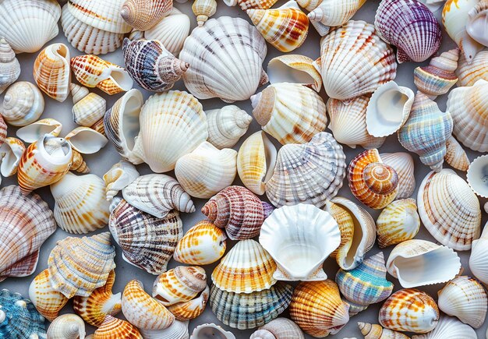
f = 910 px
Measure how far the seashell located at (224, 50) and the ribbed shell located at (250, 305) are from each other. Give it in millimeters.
~135 mm

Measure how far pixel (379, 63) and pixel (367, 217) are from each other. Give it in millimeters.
~81 mm

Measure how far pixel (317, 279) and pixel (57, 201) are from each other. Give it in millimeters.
~147 mm

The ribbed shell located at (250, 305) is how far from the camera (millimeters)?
~474 mm

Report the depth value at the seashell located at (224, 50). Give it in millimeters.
~479 mm

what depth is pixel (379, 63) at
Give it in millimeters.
~476 mm

